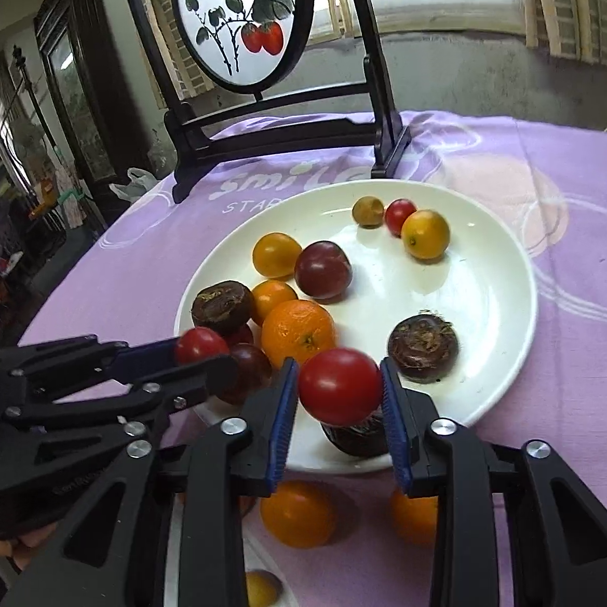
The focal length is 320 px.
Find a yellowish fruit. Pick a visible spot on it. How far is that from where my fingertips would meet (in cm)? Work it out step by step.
Where the fingertips would meet: pixel (342, 373), depth ≈ 12.9 cm
Yellowish fruit: pixel (426, 233), depth ≈ 22.4 cm
Forward = object depth - fingertip depth = 22.4 - 12.9 = 9.5 cm
Right of the fingertips ≈ 6.1 cm
Down from the fingertips ≈ -7.4 cm
Total distance = √(forward² + right² + down²) = √(9.5² + 6.1² + (-7.4)²) = 13.5 cm
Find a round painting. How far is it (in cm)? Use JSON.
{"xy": [255, 48], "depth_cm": 30.4}
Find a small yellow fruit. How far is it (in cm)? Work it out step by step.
Location: (368, 212)
Edge pixels: (366, 227), (369, 195)
Span in the image = √((369 - 366)² + (227 - 195)²) = 32 px
Actual span ≈ 2.8 cm
Distance from the camera = focal length × actual span / span in the image = 320 × 2.8 / 32 = 28.0 cm
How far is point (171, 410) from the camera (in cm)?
10.6
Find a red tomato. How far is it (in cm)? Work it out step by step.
Location: (339, 382)
Edge pixels: (298, 387), (382, 387)
Span in the image = 382 - 298 = 84 px
Actual span ≈ 2.9 cm
Distance from the camera = focal length × actual span / span in the image = 320 × 2.9 / 84 = 11.0 cm
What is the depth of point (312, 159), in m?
0.423
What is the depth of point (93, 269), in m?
0.375
